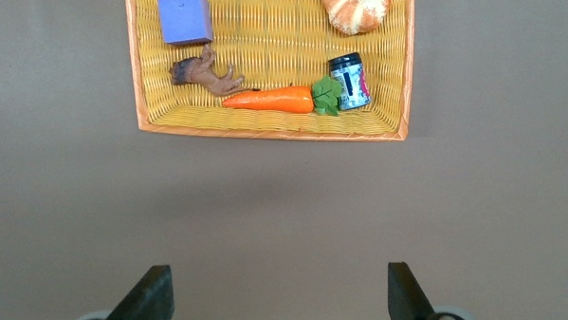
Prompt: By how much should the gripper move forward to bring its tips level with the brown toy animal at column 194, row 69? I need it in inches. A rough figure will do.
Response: Approx. 16 inches.

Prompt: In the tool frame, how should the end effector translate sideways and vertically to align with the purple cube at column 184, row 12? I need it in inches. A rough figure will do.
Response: Left: 6 inches / up: 7 inches.

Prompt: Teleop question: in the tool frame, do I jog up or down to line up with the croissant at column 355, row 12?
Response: Up.

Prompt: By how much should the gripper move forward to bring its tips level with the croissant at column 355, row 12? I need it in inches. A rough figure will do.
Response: Approx. 15 inches.

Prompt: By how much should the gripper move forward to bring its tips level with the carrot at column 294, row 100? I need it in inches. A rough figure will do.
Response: Approx. 16 inches.

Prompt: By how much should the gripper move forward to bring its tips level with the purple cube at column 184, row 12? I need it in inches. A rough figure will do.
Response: Approx. 15 inches.

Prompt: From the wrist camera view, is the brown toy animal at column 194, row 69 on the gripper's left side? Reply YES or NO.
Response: YES.

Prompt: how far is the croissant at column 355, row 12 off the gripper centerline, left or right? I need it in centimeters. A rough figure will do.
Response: Right: 8 centimeters.

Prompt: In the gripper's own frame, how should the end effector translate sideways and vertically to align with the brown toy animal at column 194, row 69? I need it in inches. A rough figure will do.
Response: Left: 6 inches / up: 4 inches.

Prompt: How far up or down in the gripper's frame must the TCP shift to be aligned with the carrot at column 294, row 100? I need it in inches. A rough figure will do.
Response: Up: 3 inches.

